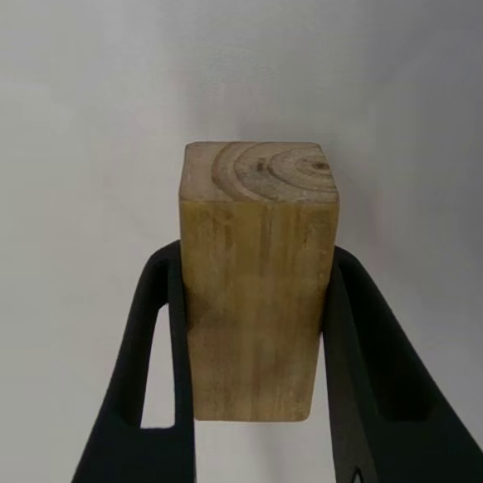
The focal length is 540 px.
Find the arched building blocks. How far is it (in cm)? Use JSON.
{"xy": [256, 285], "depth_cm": 10.8}
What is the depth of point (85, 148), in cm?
15.8
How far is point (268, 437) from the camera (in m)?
0.20
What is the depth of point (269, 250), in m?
0.10
